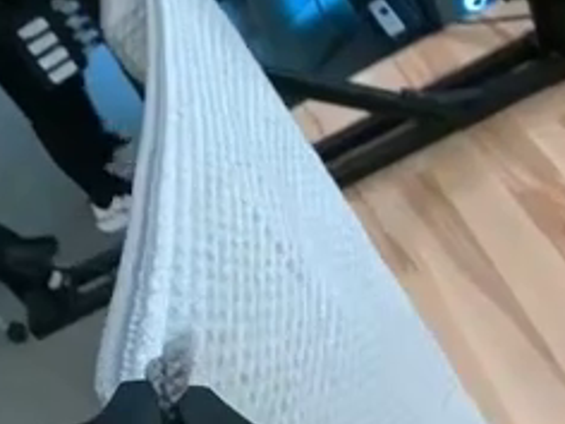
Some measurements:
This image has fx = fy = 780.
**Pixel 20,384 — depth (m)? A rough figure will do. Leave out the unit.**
2.2

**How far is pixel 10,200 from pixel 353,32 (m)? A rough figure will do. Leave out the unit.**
1.3

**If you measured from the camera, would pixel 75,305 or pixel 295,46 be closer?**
pixel 75,305

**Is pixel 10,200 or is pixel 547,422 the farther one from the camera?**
pixel 10,200

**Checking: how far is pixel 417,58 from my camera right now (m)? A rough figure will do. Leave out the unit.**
1.0

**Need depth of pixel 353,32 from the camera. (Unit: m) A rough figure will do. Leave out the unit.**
2.7

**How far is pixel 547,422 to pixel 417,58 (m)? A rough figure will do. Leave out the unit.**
0.5

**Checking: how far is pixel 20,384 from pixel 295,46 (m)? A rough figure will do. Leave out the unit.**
1.5

